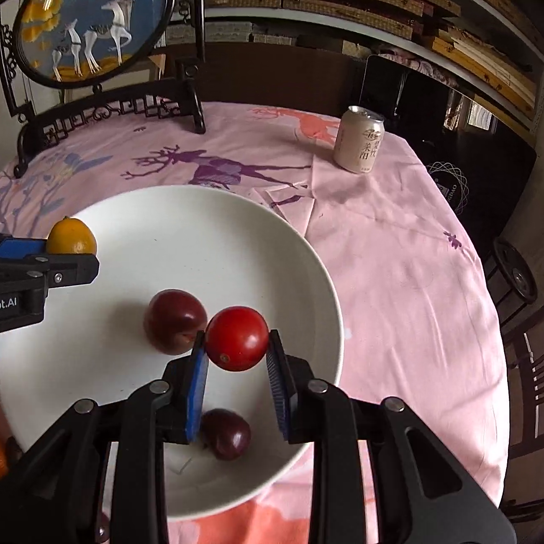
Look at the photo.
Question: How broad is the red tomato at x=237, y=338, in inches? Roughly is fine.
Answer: 1

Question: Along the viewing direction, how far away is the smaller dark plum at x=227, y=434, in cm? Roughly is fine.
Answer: 11

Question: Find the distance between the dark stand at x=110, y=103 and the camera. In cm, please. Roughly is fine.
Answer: 36

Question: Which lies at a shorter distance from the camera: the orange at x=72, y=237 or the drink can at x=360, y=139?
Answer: orange

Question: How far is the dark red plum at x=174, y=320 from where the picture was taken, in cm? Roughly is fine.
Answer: 14

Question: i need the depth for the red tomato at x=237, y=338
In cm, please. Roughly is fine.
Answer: 10

